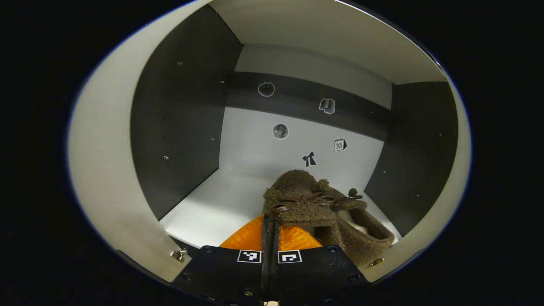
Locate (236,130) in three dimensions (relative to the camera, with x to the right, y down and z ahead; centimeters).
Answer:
(-10.5, -8.3, 39.3)

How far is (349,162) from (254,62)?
0.453m

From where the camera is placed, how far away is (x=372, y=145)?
34.1 centimetres

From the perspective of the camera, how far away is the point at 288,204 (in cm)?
13.6

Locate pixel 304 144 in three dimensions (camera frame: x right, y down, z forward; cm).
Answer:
(9.6, -3.3, 37.9)

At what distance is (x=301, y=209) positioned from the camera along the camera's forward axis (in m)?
0.128

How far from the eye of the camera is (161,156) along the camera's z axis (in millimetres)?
154

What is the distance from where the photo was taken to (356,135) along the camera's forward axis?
0.343 metres

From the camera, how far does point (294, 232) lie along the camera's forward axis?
0.099 metres

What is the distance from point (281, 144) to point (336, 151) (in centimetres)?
16.5

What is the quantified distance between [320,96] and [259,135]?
0.718 ft

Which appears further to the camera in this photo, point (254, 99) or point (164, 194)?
point (254, 99)

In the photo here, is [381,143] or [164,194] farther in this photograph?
[381,143]

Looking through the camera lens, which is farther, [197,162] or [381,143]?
[381,143]

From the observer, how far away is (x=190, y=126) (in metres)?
0.221

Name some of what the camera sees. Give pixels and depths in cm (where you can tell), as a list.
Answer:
- bow (297, 199)
- white shelf (212, 208): 23.7 cm

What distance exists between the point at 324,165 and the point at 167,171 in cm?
39.7

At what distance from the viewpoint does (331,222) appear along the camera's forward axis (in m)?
0.117
